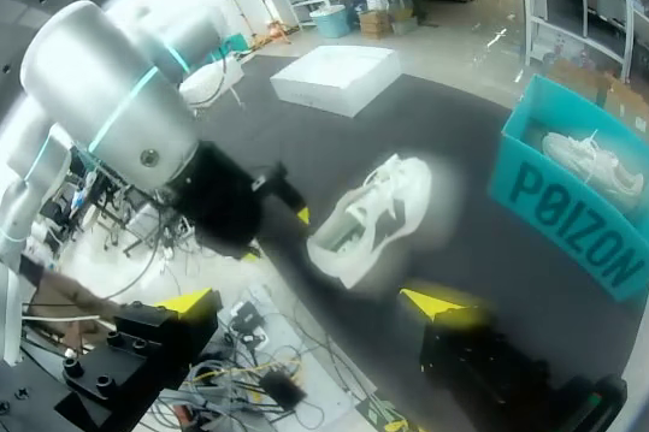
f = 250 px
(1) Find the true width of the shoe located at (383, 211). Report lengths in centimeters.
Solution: about 12.1 cm
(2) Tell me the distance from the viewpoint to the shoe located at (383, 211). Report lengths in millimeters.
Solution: about 402 mm
